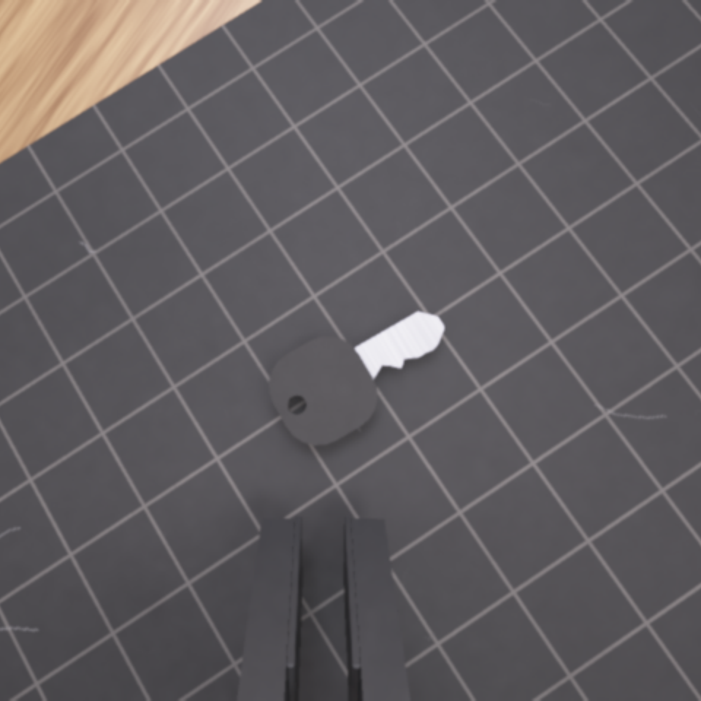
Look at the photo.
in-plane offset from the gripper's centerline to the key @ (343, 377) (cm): 0 right, then 3 up
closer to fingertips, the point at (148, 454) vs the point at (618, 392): point at (148, 454)
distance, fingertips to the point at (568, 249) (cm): 8
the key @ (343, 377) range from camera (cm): 11
